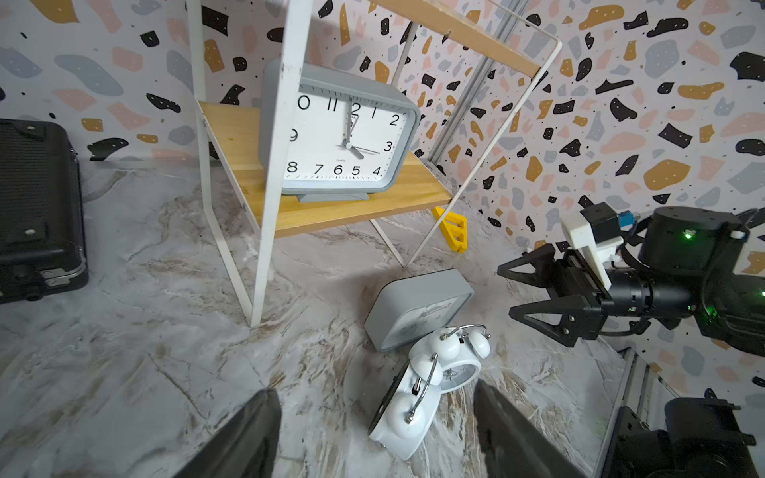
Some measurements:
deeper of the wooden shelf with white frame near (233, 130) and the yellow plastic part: yellow plastic part
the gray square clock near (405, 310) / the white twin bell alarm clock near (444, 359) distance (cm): 6.8
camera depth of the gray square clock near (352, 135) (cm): 25.3
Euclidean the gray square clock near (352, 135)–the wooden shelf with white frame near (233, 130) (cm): 14.0
